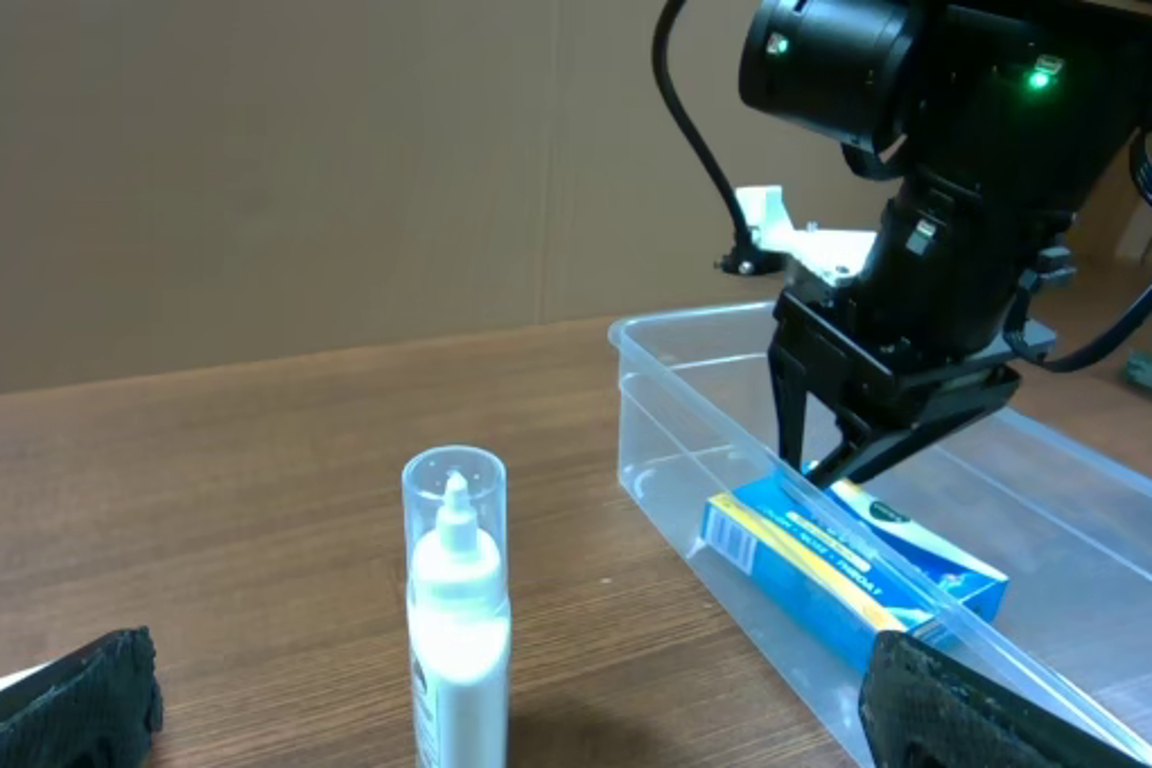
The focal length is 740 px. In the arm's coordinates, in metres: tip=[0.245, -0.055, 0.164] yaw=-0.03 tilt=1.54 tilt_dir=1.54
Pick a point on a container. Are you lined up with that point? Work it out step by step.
Container: pixel (1107, 642)
Going straight down, the gripper lands: below the picture
Error right in the picture ≈ 0.251 m
Error up in the picture ≈ 0.157 m
Picture right, in the arm's axes = (cos(yaw), sin(yaw)) = (cos(-0.03), sin(-0.03)) = (1.000, -0.030)
Picture up, in the arm's axes = (-sin(yaw), cos(yaw)) = (0.030, 1.000)
Move = error right · picture right + error up · picture up = 0.251 · (1.000, -0.030) + 0.157 · (0.030, 1.000) = (0.256, 0.149) m
New position = tip + move = (0.245, -0.055) + (0.256, 0.149) = (0.501, 0.094) m
Distance to move = √(0.256² + 0.149²) = 0.296 m
Lined up (within 0.02 m)? 0.296 ≥ 0.02, so no
